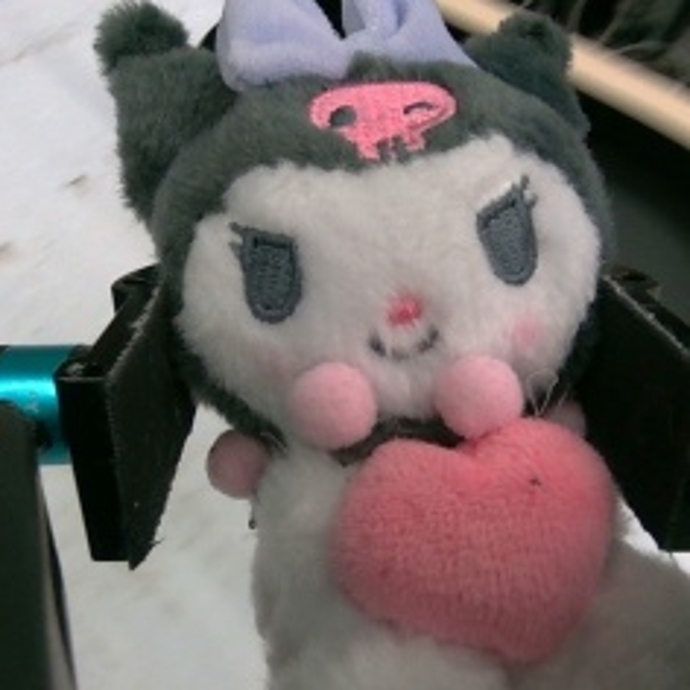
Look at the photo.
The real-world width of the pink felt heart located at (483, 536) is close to 3.1 centimeters.
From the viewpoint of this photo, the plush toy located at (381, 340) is 8.2 centimeters away.
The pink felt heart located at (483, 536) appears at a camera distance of 7.0 centimeters.
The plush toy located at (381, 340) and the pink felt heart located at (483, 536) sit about 2.7 centimeters from each other.
